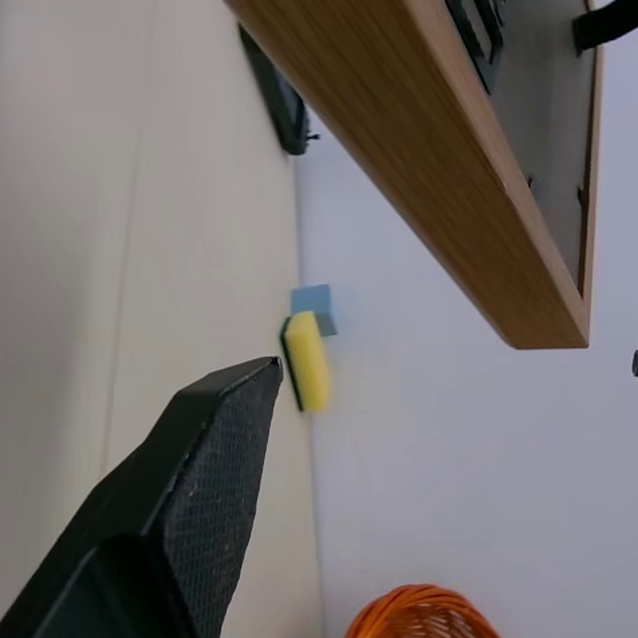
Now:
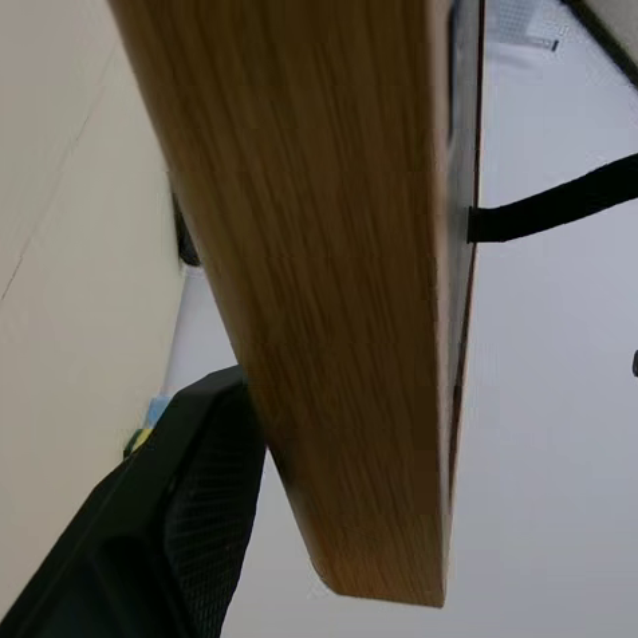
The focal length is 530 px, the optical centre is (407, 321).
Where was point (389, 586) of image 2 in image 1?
moved
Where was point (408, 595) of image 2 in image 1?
moved
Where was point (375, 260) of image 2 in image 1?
moved
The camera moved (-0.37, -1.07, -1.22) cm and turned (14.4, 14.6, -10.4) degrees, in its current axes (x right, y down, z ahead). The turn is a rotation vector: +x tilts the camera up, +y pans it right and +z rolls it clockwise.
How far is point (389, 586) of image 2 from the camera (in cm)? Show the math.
Match in image 1: it moved, so can't triangulate
Depth by eye ≈ 10.1 cm
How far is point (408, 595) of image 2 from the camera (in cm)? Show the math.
Match in image 1: it moved, so can't triangulate
Depth by eye ≈ 10.3 cm
